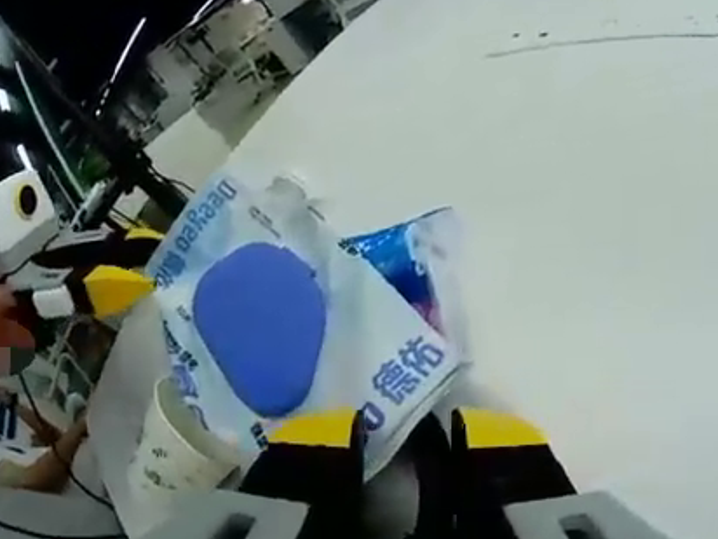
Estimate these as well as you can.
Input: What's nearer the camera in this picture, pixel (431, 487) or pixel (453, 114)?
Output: Pixel (431, 487)
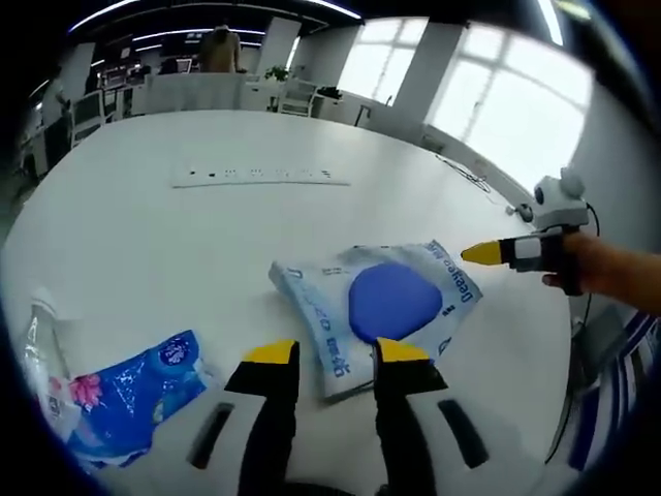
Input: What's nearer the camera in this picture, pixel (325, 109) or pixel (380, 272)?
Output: Pixel (380, 272)
